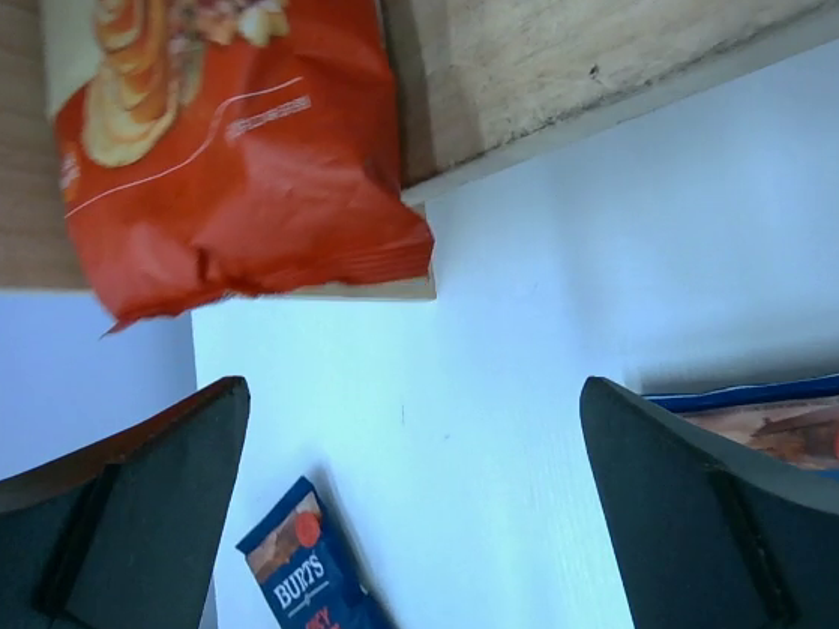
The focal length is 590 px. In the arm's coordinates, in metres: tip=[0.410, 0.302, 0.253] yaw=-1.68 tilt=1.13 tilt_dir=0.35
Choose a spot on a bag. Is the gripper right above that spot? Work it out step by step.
Bag: pixel (221, 90)
Where the gripper would land: (712, 371)
Error right in the image ≈ -0.047 m
Error up in the image ≈ 0.085 m
Image right, in the arm's axes = (cos(yaw), sin(yaw)) = (cos(-1.68), sin(-1.68)) = (-0.109, -0.994)
Image up, in the arm's axes = (-sin(yaw), cos(yaw)) = (0.994, -0.109)
Move = error right × image right + error up × image up = -0.047 × (-0.109, -0.994) + 0.085 × (0.994, -0.109) = (0.090, 0.037) m
Goal = tip + move = (0.410, 0.302) + (0.090, 0.037) = (0.500, 0.339) m
Length of the move = √(0.090² + 0.037²) = 0.097 m
Lined up (within 0.02 m)? 0.097 ≥ 0.02, so no
